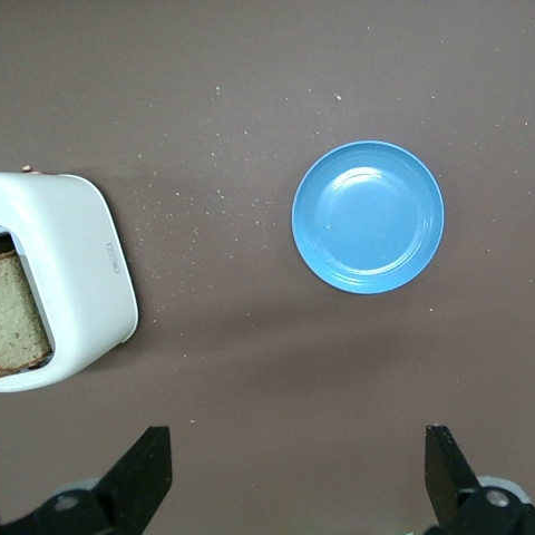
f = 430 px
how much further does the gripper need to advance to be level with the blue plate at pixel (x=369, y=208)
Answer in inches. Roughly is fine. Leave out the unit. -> 17
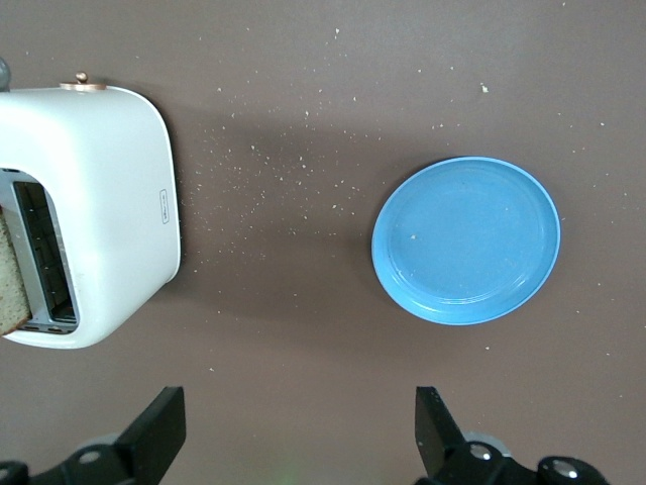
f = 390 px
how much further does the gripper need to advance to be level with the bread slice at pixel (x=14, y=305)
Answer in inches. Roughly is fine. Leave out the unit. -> 7
